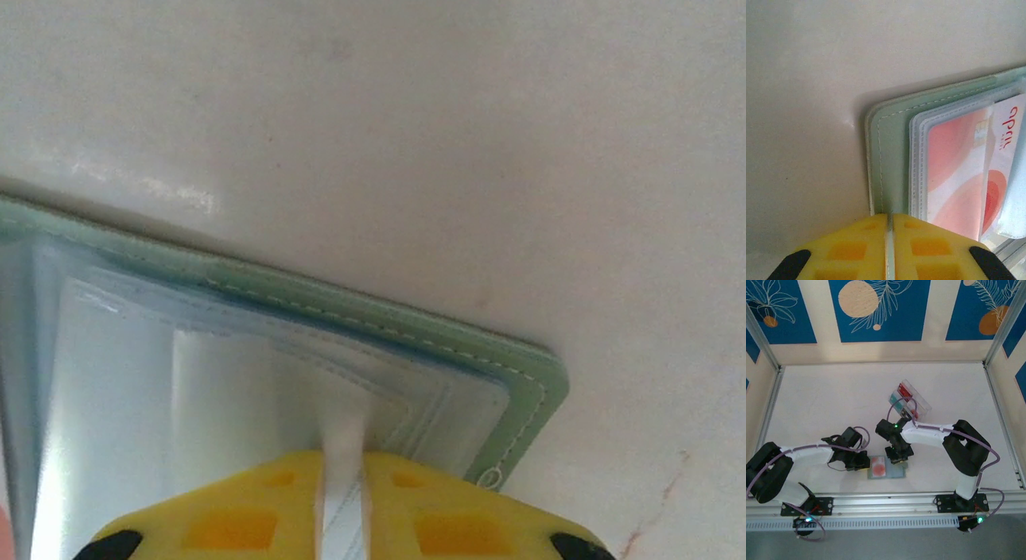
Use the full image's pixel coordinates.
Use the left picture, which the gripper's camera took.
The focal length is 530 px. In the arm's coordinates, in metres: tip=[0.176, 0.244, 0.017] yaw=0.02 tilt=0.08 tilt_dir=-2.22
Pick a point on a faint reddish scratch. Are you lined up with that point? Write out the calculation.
Faint reddish scratch: pixel (631, 544)
Where the gripper would land: (344, 476)
Error right in the image: about 0.059 m
Error up in the image: about -0.022 m
Image right, in the arm's axes = (cos(yaw), sin(yaw)) = (cos(0.02), sin(0.02)) = (1.000, 0.020)
Image up, in the arm's axes = (-sin(yaw), cos(yaw)) = (-0.020, 1.000)
Move = error right * image right + error up * image up = 0.059 * (1.000, 0.020) + (-0.022) * (-0.020, 1.000) = (0.059, -0.021) m
Target = tip + move = (0.176, 0.244) + (0.059, -0.021) = (0.235, 0.223) m
Distance to move = sqrt(0.059^2 + (-0.021)^2) = 0.063 m
Lined up (within 0.02 m)? 0.063 >= 0.02, so no
